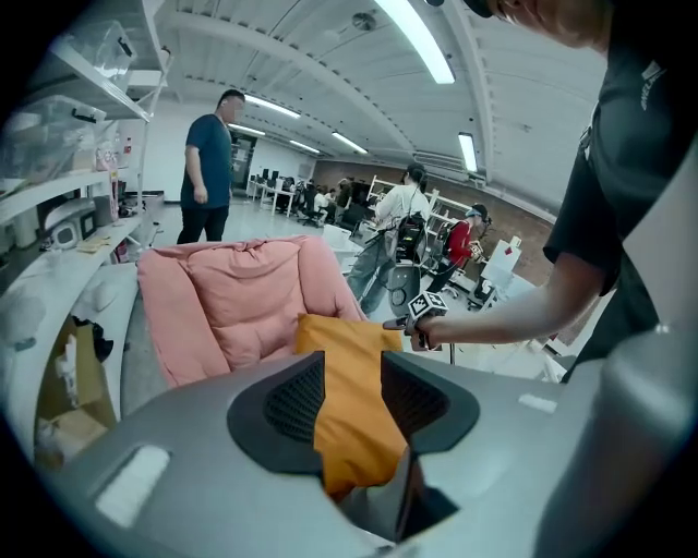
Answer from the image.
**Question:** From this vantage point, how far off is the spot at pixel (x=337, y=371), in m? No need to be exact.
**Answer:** That's 0.4 meters.

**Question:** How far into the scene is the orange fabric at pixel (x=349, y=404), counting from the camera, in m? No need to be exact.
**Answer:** Roughly 0.3 meters.

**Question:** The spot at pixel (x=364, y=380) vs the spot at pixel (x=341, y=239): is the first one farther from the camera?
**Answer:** no

